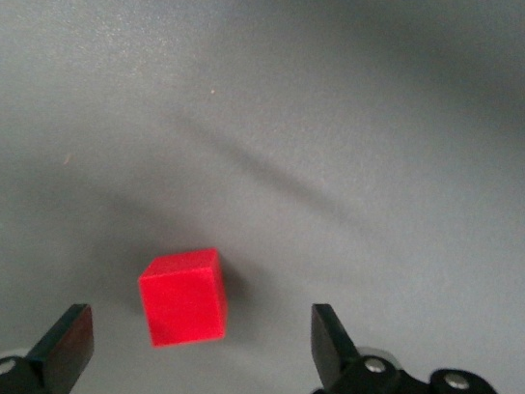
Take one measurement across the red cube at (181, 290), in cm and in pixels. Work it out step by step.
Physical span ≈ 4.6 cm
Opposite edges: (176, 254), (190, 342)
Span in pixels = √((190 - 176)² + (342 - 254)²) = 89 px
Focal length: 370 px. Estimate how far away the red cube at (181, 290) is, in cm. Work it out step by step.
Distance from the camera = focal length × physical span / span in pixels = 370 × 4.6 / 89 = 19.1 cm
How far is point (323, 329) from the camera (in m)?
0.129
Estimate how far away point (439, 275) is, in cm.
20.6
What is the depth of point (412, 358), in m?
0.209
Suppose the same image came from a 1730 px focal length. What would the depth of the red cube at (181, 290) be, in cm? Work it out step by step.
Distance from the camera = focal length × physical span / span in pixels = 1730 × 4.6 / 89 = 89.4 cm
